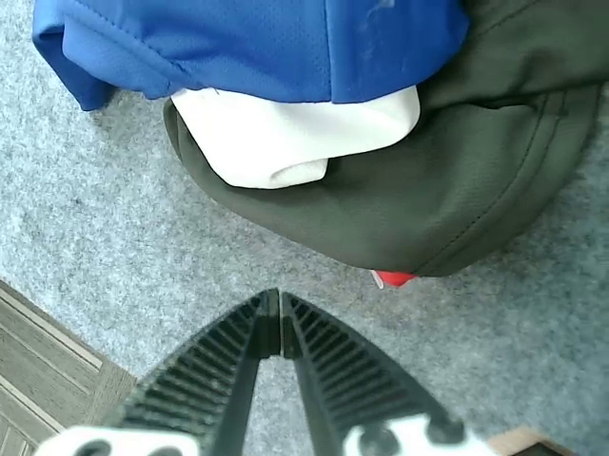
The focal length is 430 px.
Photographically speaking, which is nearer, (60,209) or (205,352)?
(205,352)

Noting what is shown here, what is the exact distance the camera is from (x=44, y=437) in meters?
1.24

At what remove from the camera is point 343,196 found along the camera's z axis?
0.566ft

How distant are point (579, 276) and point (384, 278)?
0.261 ft

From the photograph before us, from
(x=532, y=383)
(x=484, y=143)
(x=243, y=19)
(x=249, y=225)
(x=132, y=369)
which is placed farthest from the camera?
(x=132, y=369)

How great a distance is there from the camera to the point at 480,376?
0.19m

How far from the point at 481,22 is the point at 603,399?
15.7 centimetres

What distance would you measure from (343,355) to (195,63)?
10.7 centimetres

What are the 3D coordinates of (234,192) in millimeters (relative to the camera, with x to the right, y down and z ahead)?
(-29, -16, 183)

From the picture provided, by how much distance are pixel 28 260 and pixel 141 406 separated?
0.25 metres

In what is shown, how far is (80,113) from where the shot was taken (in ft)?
0.89

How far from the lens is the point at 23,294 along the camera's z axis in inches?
11.45

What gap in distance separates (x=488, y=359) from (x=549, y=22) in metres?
0.14

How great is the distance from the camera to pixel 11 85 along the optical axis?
29.1 centimetres

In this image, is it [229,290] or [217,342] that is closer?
[217,342]

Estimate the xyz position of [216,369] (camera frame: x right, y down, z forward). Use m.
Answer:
(-0.020, 0.032, 0.099)

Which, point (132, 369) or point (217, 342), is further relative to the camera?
point (132, 369)

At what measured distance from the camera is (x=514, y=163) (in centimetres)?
15.7

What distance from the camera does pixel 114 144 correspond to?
0.859ft

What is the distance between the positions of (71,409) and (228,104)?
52.57 inches

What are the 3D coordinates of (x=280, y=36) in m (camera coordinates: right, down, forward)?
(-0.007, -0.056, 0.126)

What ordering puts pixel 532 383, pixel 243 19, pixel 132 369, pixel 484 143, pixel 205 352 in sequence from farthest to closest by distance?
pixel 132 369 → pixel 532 383 → pixel 484 143 → pixel 243 19 → pixel 205 352

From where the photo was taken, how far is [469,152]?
0.16 meters
